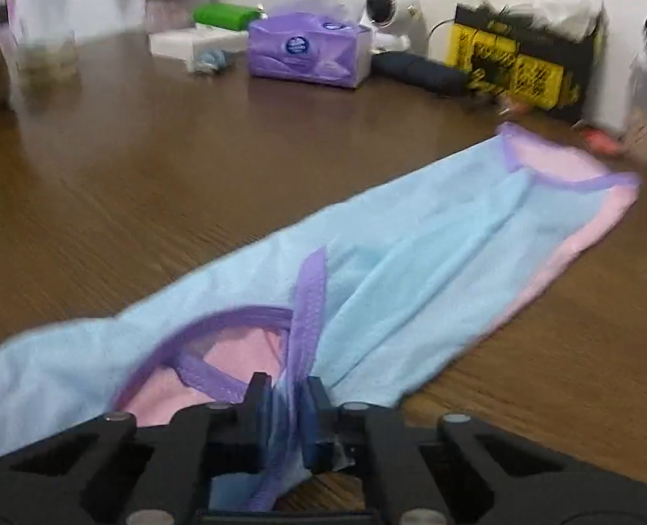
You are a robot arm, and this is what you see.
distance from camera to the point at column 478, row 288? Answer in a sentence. It's roughly 25.2 cm from the lens.
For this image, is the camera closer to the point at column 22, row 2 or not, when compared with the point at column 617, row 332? No.
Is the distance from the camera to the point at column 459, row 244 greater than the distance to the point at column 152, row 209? No.
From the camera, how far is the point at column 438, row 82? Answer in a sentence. The depth is 52.8 cm.
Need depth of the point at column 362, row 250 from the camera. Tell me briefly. Close to 26.3 cm.
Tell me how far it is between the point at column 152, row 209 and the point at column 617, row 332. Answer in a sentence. They're about 32.4 cm apart.
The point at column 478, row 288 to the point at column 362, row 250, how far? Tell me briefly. Close to 7.0 cm.
